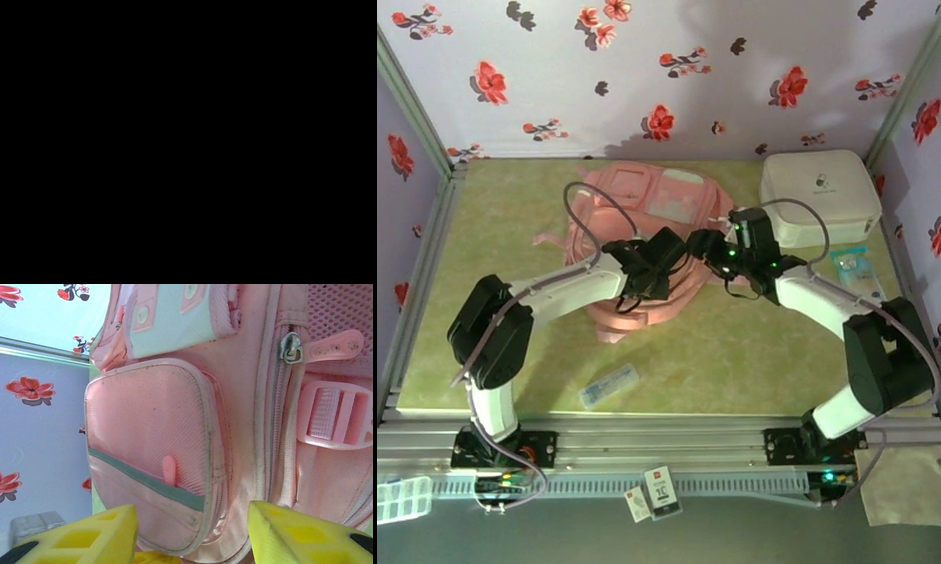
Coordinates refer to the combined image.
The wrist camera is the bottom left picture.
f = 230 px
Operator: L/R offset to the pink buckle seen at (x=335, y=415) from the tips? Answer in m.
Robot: 0.071 right
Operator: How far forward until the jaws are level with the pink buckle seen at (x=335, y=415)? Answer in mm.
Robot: 34
